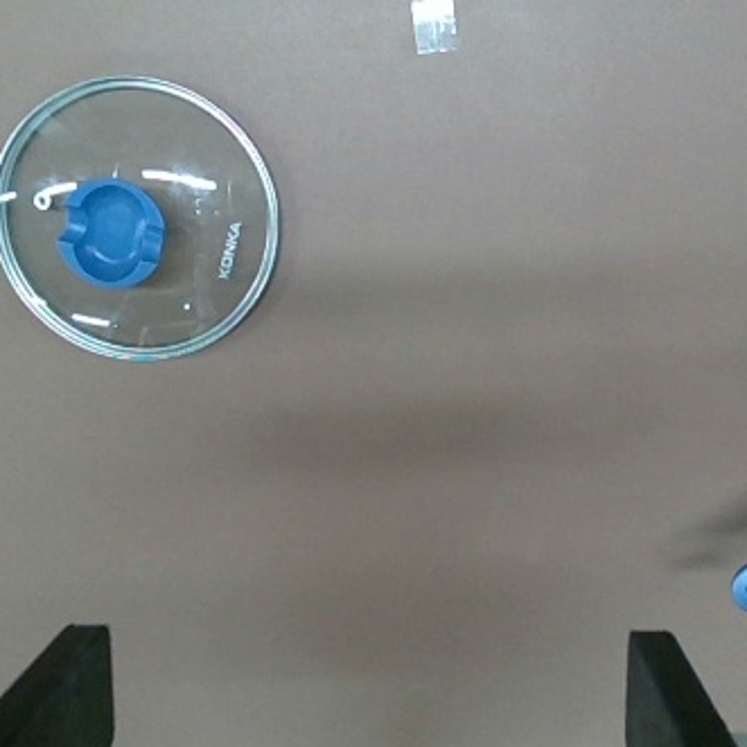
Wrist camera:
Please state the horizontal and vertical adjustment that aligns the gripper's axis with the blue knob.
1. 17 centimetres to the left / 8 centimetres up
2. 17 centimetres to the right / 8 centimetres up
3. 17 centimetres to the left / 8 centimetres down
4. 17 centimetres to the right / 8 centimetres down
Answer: 1
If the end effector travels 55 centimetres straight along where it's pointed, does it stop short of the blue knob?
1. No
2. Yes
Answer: 1
